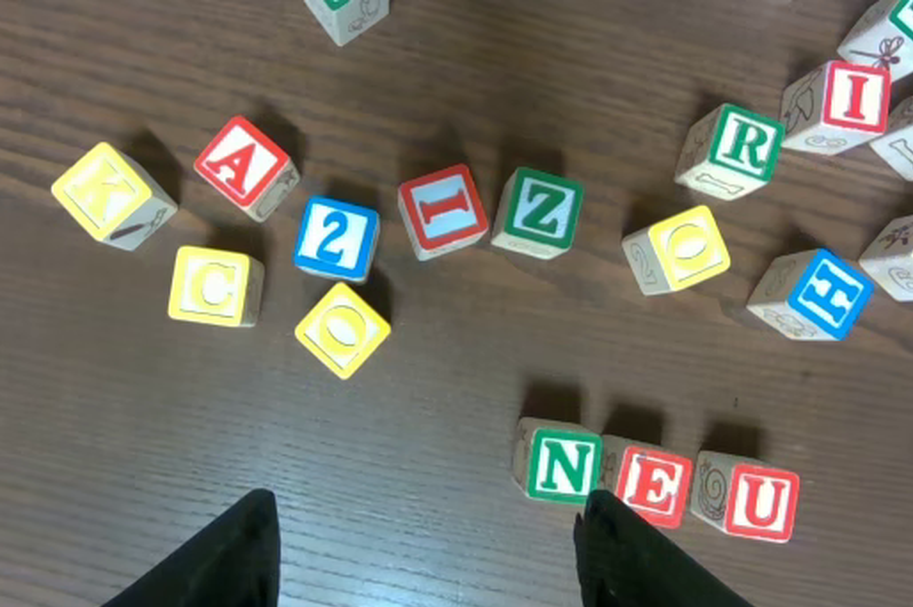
**How far away from the viewer does the wooden cube near 729,158 sit, in metres?**
0.249 m.

**How much must you move, and which ways, to put your fingers on the wooden block near 244,162, in metres?**
Left: 0.073 m, then up: 0.027 m, then forward: 0.169 m.

**From the wrist camera's point of view, how high or low is the wooden cube near 729,158 relative to the gripper's aim, in metres?**
Up: 0.026 m.

**Quick one: lateral offset from the jaws to the wooden cube near 729,158, in metres?**
Right: 0.133 m.

